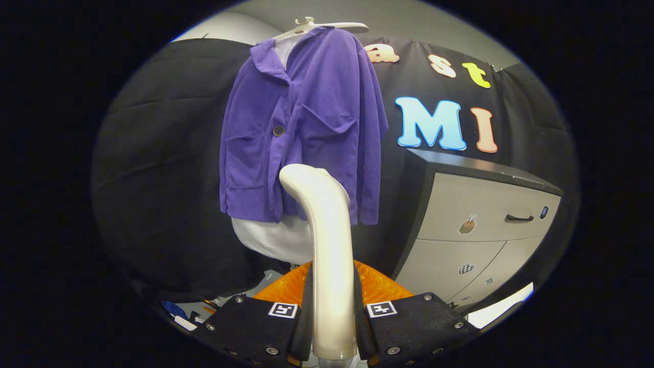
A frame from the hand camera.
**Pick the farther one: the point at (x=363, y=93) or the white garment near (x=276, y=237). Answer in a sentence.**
It's the white garment near (x=276, y=237).

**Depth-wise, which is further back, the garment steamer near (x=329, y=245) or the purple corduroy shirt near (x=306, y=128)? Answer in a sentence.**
That would be the purple corduroy shirt.

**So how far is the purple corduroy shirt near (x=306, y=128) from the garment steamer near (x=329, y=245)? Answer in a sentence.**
My estimate is 24.5 cm.

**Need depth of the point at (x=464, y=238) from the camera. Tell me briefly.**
Depth: 25.5 cm.

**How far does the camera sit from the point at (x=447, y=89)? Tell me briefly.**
Roughly 57.3 cm.

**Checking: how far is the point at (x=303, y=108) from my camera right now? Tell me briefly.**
27.1 cm from the camera.

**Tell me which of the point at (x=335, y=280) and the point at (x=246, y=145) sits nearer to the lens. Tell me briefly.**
Looks like the point at (x=335, y=280).

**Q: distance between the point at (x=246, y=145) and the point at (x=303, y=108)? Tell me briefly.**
Looks like 17.1 cm.

